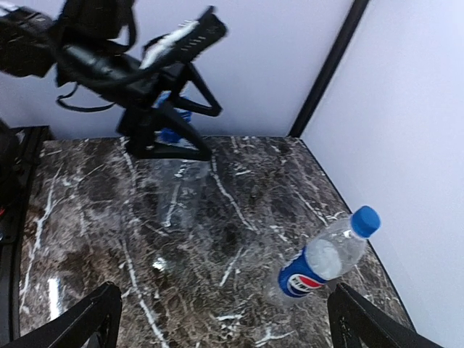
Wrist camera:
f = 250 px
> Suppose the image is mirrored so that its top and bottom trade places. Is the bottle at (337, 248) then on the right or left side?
right
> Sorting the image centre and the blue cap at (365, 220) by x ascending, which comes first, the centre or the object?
the centre
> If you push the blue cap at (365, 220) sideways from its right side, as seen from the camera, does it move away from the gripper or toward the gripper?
toward the gripper
